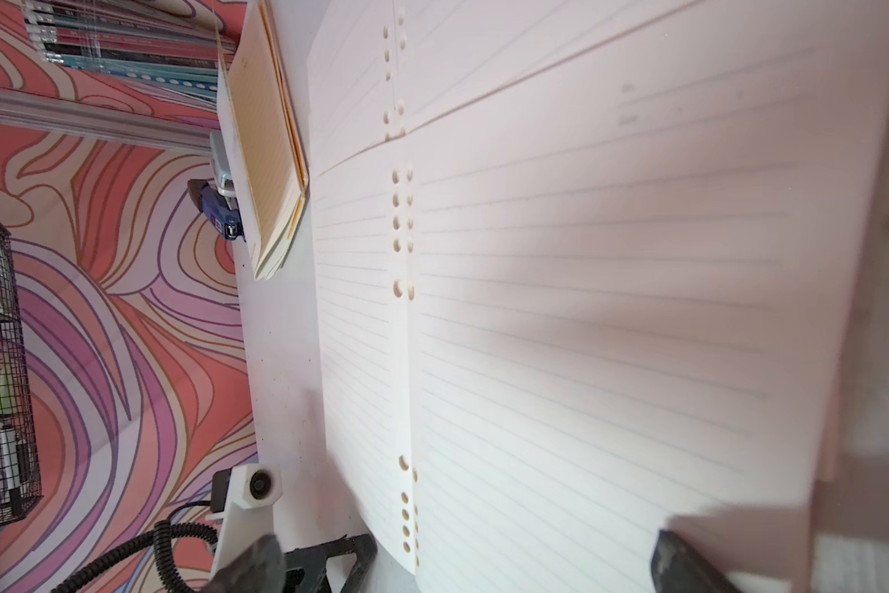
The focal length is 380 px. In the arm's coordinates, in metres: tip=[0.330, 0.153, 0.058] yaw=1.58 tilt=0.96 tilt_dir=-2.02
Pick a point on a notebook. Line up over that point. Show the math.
Notebook: pixel (593, 187)
Where the gripper would land: (581, 501)
Offset right in the image ~ 0.005 m
Offset up in the image ~ 0.089 m
Image right, in the arm's axes = (cos(yaw), sin(yaw)) = (cos(1.58), sin(1.58)) = (-0.009, 1.000)
Image up, in the arm's axes = (-sin(yaw), cos(yaw)) = (-1.000, -0.009)
Move = offset right * image right + offset up * image up = 0.005 * (-0.009, 1.000) + 0.089 * (-1.000, -0.009) = (-0.089, 0.004) m
Goal = tip + move = (0.330, 0.153) + (-0.089, 0.004) = (0.241, 0.157) m
Distance to move = sqrt((-0.089)**2 + 0.004**2) = 0.089 m
Lined up before moving (within 0.02 m)? 0.089 >= 0.02, so no
